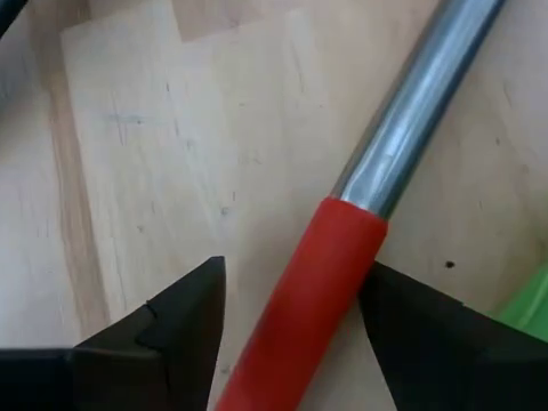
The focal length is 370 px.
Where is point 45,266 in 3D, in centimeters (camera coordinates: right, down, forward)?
(-8.0, 2.1, 12.5)

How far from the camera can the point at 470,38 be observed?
0.107 meters

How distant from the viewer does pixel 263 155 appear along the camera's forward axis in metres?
0.124

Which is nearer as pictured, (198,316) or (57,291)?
(198,316)

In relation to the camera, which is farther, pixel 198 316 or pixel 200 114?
pixel 200 114

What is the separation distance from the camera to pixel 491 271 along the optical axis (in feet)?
0.375

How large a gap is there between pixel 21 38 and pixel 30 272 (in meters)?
0.089

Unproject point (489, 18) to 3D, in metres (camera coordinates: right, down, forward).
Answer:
(0.062, -0.054, 0.109)

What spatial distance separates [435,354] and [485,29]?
3.66 inches

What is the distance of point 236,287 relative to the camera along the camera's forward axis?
12.0cm

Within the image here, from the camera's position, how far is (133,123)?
0.129 meters

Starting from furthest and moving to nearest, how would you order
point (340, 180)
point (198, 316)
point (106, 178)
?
1. point (106, 178)
2. point (340, 180)
3. point (198, 316)

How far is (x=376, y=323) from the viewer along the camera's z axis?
94mm

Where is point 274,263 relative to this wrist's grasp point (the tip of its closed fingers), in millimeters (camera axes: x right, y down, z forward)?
(-5, -2, 10)

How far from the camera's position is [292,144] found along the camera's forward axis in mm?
124

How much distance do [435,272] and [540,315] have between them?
0.091 feet

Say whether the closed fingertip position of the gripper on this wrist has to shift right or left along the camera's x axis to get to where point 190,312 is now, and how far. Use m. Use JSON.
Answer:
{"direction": "left", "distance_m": 0.022}

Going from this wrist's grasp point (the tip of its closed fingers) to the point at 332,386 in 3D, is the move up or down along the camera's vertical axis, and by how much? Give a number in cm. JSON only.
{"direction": "down", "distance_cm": 3.5}

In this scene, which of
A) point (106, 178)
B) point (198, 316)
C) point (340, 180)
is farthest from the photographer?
point (106, 178)

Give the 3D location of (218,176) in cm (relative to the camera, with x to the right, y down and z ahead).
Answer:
(-1.9, -1.0, 12.4)

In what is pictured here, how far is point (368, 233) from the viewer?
0.097 m

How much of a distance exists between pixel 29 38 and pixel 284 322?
140 mm

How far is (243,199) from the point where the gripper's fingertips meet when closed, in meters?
0.031

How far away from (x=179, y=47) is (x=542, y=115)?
12.1cm

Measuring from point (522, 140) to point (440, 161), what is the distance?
1.01 inches

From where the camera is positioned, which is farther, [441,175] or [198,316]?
[441,175]

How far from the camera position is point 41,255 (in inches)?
4.96
